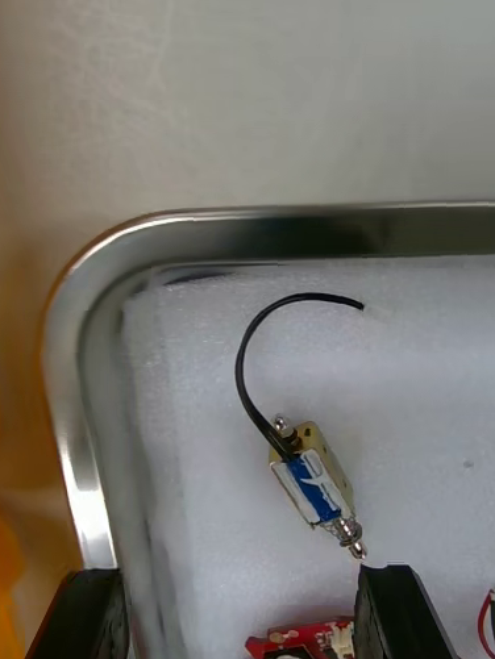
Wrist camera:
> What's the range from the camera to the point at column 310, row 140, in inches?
5.3 in.
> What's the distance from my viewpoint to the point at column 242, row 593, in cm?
19.0 cm.
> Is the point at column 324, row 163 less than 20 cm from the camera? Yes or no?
Yes.
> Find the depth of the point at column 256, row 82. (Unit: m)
0.131 m.
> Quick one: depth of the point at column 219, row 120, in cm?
13.4 cm.
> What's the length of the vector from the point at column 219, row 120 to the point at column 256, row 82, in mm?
13 mm.
